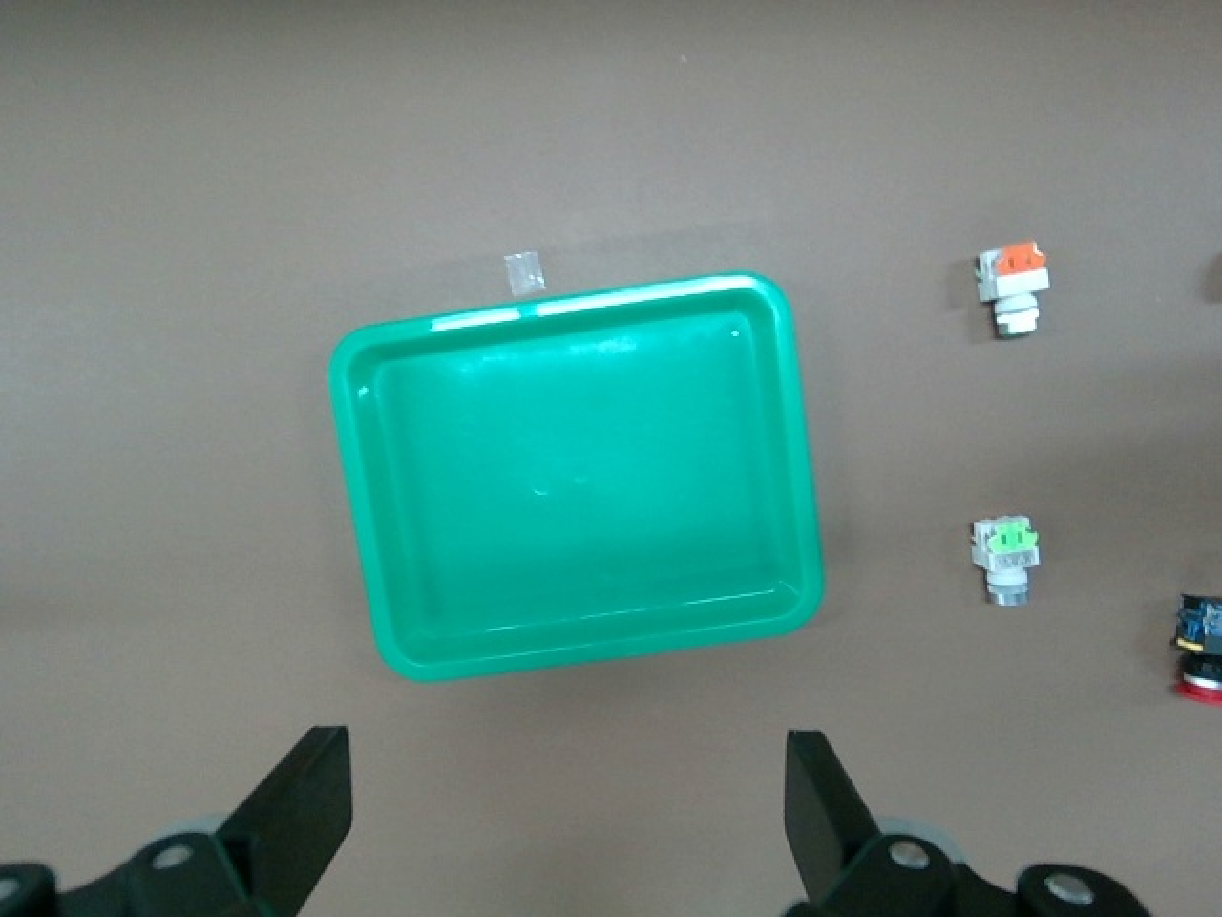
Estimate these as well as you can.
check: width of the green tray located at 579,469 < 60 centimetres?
yes
